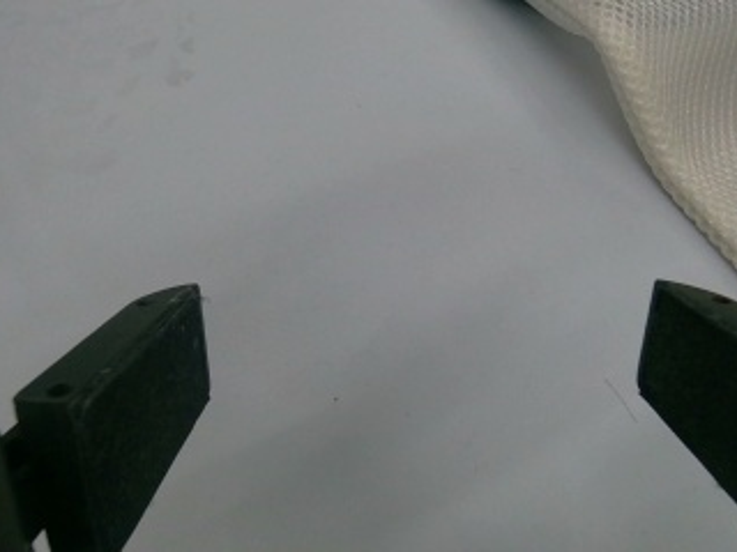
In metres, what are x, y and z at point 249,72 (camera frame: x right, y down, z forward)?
(-0.054, -0.093, 0.228)

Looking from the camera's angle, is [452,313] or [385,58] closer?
[452,313]

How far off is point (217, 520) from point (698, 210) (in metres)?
0.180

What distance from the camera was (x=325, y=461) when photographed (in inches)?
5.45

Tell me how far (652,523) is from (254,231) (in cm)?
14.9

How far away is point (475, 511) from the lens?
0.129m

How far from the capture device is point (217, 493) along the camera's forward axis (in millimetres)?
136

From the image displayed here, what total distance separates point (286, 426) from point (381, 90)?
0.478 ft

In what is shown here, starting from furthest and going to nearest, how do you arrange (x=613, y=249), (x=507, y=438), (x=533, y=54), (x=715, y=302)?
(x=533, y=54) → (x=613, y=249) → (x=507, y=438) → (x=715, y=302)

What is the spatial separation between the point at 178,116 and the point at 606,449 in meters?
0.204

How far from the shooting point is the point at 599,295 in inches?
6.26

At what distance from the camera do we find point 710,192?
17.1 centimetres

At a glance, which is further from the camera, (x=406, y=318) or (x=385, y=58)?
(x=385, y=58)

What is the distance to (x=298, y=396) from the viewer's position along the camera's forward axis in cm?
14.8

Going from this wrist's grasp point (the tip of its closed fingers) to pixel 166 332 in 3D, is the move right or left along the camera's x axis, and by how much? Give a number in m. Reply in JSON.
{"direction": "left", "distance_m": 0.043}

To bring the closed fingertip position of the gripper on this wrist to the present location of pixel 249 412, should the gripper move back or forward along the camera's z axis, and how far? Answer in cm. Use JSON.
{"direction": "forward", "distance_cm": 3.3}

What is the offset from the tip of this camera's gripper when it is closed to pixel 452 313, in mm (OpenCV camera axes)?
(17, 5, 45)

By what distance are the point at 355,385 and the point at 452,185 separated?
0.275 ft

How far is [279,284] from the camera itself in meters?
0.169

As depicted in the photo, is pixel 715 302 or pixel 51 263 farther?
pixel 51 263

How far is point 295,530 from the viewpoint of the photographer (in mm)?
130

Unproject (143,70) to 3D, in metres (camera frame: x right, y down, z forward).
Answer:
(-0.105, -0.097, 0.234)

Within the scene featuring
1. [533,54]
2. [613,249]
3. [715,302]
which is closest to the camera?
[715,302]

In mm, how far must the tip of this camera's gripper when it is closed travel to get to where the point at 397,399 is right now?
43

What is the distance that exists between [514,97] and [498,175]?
1.75 inches

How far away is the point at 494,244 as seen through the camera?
0.562 feet

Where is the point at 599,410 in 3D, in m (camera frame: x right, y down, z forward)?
(0.066, 0.038, 0.141)
